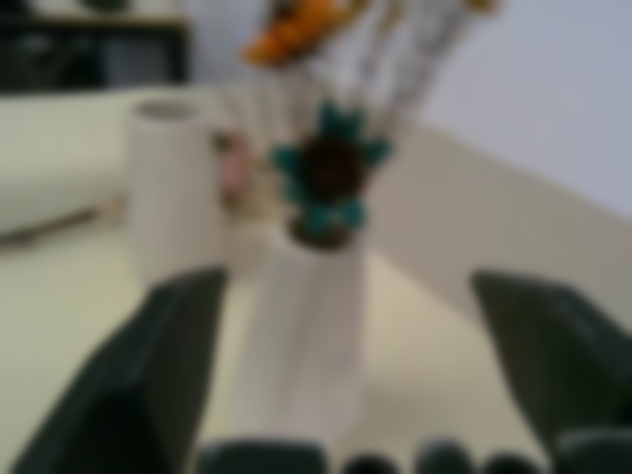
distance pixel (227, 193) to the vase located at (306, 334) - 27.5 cm
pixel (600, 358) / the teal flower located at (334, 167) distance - 11.6 cm
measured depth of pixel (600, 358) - 6.2 cm
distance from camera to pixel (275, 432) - 22.5 cm
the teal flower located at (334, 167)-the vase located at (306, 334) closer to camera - the teal flower
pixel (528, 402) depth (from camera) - 8.0 cm
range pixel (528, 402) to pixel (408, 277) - 34.7 cm
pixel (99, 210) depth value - 39.9 cm
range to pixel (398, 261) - 44.2 cm
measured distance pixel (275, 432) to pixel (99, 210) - 29.2 cm
